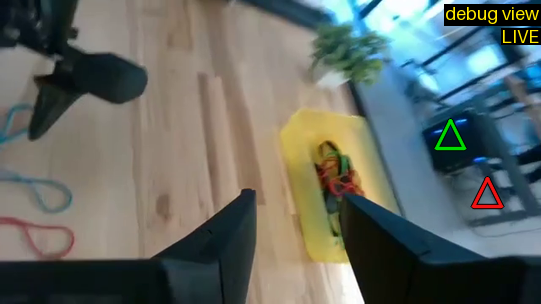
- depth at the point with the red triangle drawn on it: 264 centimetres
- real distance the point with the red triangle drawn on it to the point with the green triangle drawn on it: 70 centimetres
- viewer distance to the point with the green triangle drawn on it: 256 centimetres
